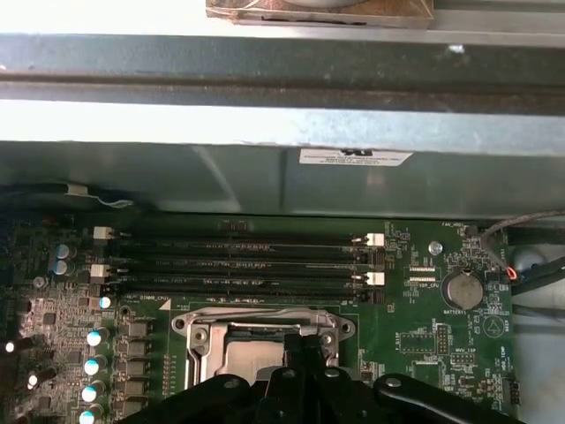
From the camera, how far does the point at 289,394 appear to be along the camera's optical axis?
0.326 feet

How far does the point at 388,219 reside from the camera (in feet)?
0.66

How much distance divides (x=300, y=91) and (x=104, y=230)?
16.3 cm

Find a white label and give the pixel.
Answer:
(355,156)

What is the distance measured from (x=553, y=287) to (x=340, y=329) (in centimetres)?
14.1

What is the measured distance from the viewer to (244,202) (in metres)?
0.18

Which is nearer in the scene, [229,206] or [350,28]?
[229,206]

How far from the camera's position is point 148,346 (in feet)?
0.64

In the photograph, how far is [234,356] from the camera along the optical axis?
18.8 cm

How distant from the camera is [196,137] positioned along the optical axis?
0.06 metres

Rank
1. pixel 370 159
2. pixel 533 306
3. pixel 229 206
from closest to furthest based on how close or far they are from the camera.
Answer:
pixel 370 159 < pixel 229 206 < pixel 533 306

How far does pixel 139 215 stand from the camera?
0.673 ft

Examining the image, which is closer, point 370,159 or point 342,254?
point 370,159

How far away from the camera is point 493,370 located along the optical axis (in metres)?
0.20

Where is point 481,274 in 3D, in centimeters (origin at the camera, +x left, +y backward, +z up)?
(-11.7, -20.3, -3.4)

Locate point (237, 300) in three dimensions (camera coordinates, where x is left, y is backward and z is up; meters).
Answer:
(0.024, -0.199, -0.048)

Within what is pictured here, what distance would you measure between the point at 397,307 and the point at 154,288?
0.14 metres

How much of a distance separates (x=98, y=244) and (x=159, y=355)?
0.07 meters
